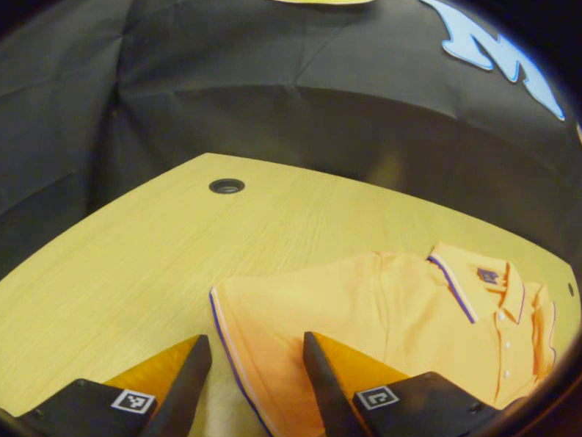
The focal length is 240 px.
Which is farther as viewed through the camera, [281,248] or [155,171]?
[155,171]

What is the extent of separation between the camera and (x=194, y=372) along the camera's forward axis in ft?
0.284

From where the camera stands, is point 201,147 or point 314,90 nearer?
point 314,90

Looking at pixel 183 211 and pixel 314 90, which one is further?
pixel 314 90

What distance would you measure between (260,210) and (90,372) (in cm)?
27.3

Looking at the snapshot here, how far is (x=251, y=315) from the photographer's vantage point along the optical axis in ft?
0.521

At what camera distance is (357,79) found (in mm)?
353

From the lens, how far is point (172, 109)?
50.7cm

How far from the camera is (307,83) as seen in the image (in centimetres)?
38.8

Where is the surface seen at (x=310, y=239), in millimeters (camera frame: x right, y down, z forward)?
(21, 25, 258)

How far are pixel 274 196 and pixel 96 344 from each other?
299 millimetres

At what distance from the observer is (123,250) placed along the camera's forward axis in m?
0.197

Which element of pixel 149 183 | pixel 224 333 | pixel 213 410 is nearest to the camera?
pixel 213 410

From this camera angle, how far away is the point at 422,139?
367 mm

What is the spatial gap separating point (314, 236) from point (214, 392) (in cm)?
20.2

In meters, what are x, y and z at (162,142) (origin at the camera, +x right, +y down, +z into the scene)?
(-0.360, -0.258, 0.574)

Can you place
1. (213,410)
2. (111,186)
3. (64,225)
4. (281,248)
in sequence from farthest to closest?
(111,186), (64,225), (281,248), (213,410)

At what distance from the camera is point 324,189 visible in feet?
1.258

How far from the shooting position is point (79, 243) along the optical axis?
0.191 meters

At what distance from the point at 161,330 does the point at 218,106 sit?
52.6cm

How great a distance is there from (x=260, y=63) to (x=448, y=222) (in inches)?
19.59

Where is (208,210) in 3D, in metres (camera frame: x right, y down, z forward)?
(-0.105, -0.013, 0.287)

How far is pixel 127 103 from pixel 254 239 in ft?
2.292
